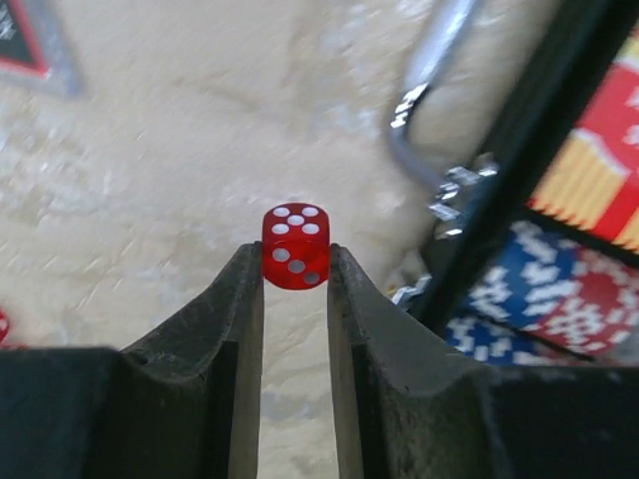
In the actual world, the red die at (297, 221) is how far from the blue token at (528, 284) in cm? 9.7 centimeters
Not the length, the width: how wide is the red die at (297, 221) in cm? 1.7 centimeters
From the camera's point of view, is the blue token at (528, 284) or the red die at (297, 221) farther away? the blue token
